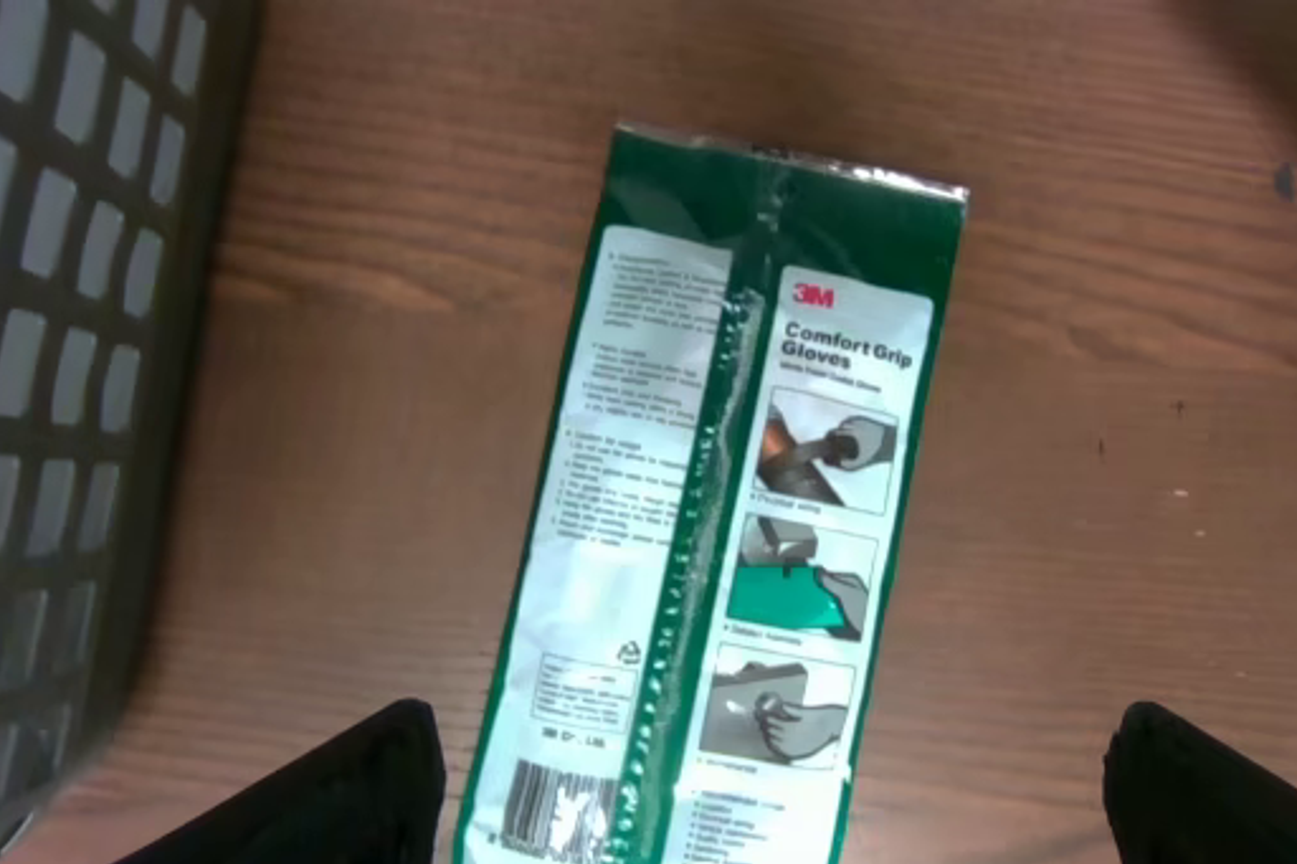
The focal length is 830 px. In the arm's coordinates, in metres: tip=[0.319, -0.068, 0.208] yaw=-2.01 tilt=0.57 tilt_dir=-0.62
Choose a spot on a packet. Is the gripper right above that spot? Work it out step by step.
Packet: pixel (657, 794)
Where the gripper would land: (699, 605)
Gap right in the picture ≈ -0.014 m
Gap up in the picture ≈ -0.069 m
Picture right, in the arm's axes = (cos(yaw), sin(yaw)) = (cos(-2.01), sin(-2.01)) = (-0.425, -0.905)
Picture up, in the arm's axes = (-sin(yaw), cos(yaw)) = (0.905, -0.425)
Move = gap right × picture right + gap up × picture up = -0.014 × (-0.425, -0.905) + (-0.069) × (0.905, -0.425) = (-0.056, 0.042) m
Goal = tip + move = (0.319, -0.068) + (-0.056, 0.042) = (0.263, -0.026) m
Distance to move = √((-0.056)² + 0.042²) = 0.070 m
Lined up (within 0.02 m)? 0.070 ≥ 0.02, so no
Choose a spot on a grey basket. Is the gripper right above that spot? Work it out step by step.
Grey basket: pixel (94, 79)
Where the gripper would land: (699, 605)
Gap right in the picture ≈ -0.166 m
Gap up in the picture ≈ 0.144 m
Picture right, in the arm's axes = (cos(yaw), sin(yaw)) = (cos(-2.01), sin(-2.01)) = (-0.425, -0.905)
Picture up, in the arm's axes = (-sin(yaw), cos(yaw)) = (0.905, -0.425)
Move = gap right × picture right + gap up × picture up = -0.166 × (-0.425, -0.905) + 0.144 × (0.905, -0.425) = (0.201, 0.089) m
Goal = tip + move = (0.319, -0.068) + (0.201, 0.089) = (0.520, 0.021) m
Distance to move = √(0.201² + 0.089²) = 0.220 m
Lined up (within 0.02 m)? 0.220 ≥ 0.02, so no
